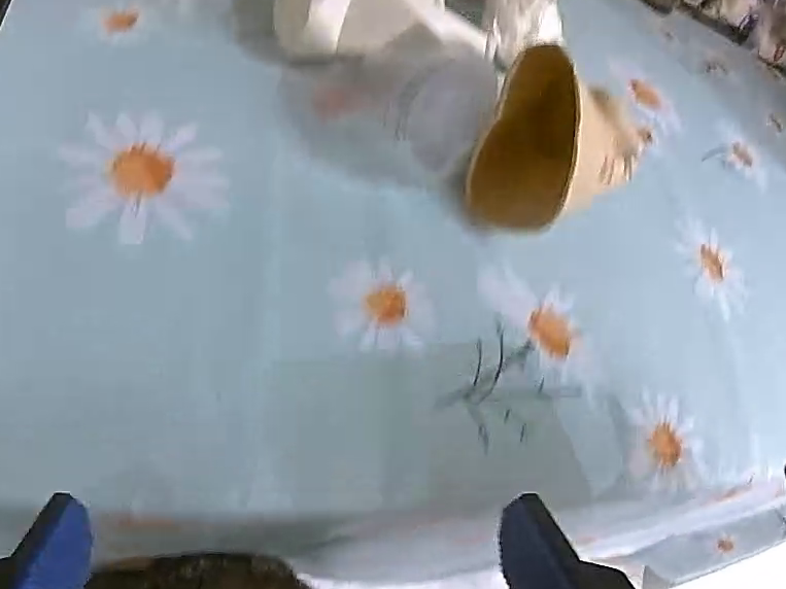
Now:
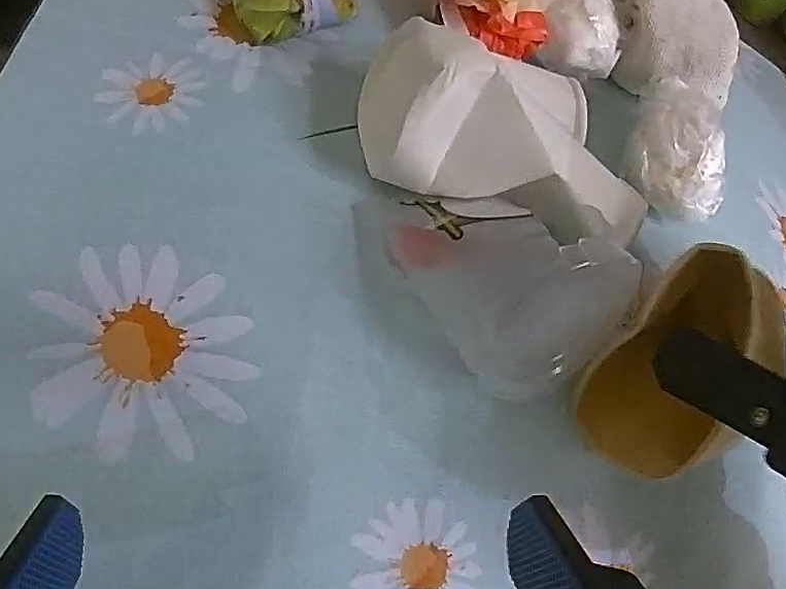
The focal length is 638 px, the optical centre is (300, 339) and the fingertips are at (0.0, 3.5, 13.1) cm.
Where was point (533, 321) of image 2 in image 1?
[424, 115]
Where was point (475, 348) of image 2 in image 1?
[388, 154]
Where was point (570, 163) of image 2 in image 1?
[433, 19]
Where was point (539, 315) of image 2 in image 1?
[427, 110]
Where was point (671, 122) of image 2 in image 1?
[511, 3]
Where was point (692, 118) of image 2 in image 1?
out of view
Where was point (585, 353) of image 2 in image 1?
[467, 143]
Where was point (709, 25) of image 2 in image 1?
out of view
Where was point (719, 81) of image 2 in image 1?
out of view
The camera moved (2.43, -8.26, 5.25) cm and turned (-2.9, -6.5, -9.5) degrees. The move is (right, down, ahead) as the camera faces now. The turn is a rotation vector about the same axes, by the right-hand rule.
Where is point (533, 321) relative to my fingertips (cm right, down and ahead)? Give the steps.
Match in image 1: (424, 115)
Lens distortion: small
Corrected for the turn = (424, 115) rotated by (2.9, 6.5, 9.5) degrees = (544, 101)
Parallax in y = 101 − 321 = -220 px
Pixels from centre = 101 − 339 = -238 px
Depth = (focal length × move down − pixels from centre × move ahead) ÷ parallax = (638 × (-8.26) − (-238) × 5.25) ÷ (-220) = (-5269.88 − (-1249.5)) ÷ (-220) = -4020.38 ÷ (-220) = 18.3 cm
Right of the camera ≈ 7.0 cm
Down from the camera ≈ -0.5 cm
From the fingertips = (right, down, depth) − fingertips = (7.0, -0.5, 18.3) − (0.0, 3.5, 13.1) = (7.0, -4.0, 5.2) cm
Between the fingers? no
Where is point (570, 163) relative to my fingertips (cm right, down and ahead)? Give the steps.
Match in image 1: (433, 19)
Lens distortion: too large to triangulate
Depth by eye ≈ 16.9 cm
Right of the camera ≈ 7.9 cm
Down from the camera ≈ -5.1 cm
From the fingertips = (right, down, depth) − fingertips = (7.9, -5.1, 16.9) − (0.0, 3.5, 13.1) = (7.9, -8.6, 3.8) cm
Between the fingers? no
